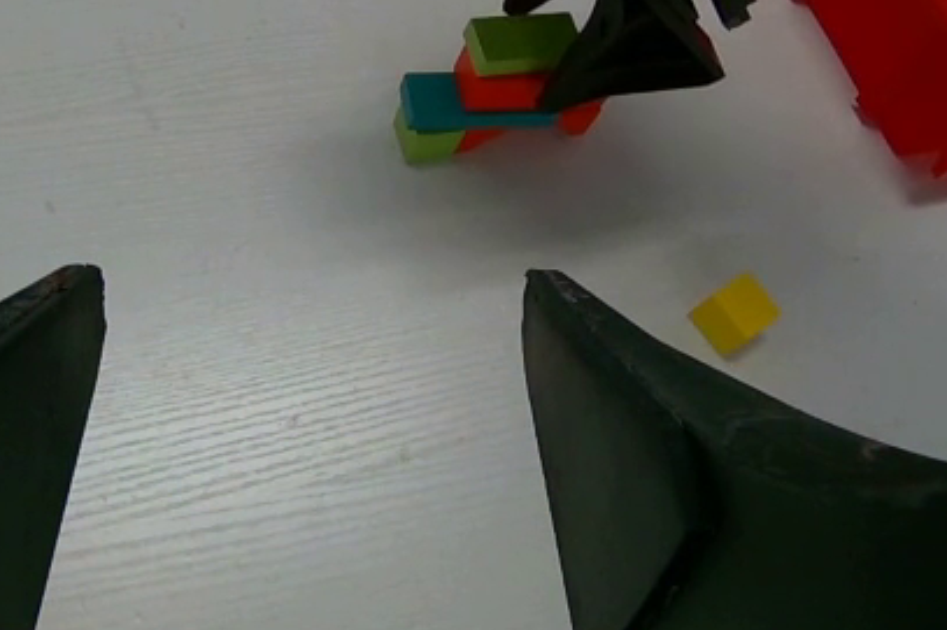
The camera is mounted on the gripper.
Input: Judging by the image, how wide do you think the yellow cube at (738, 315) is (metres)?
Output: 0.034
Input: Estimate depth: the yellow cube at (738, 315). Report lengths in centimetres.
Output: 41.4
